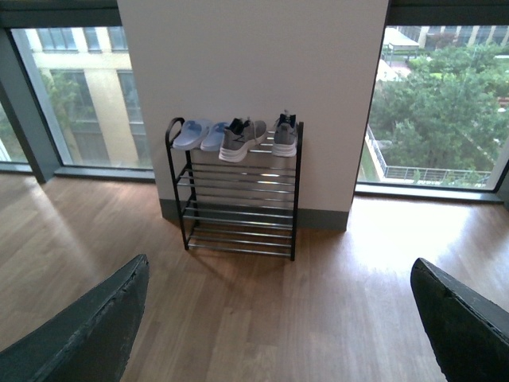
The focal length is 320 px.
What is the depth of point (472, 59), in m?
1.37
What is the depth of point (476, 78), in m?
1.41
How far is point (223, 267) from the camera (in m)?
1.24
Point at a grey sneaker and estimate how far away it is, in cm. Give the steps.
Location: (242, 135)
Endpoints: (238, 161), (248, 119)
Span in pixels = √((248 - 238)² + (161 - 119)²) = 43 px
Real span ≈ 15.8 cm
Distance = focal length · real span / span in pixels = 320 · 15.8 / 43 = 117.6 cm
